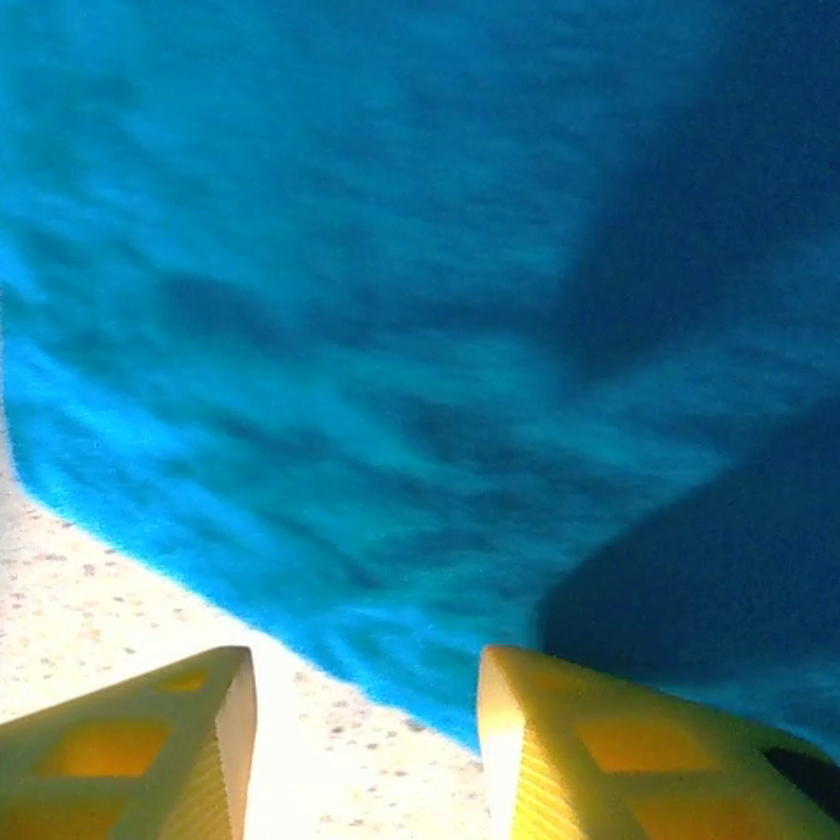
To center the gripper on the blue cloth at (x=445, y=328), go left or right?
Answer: right
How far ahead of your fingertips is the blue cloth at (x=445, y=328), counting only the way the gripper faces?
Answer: approx. 0.033 m
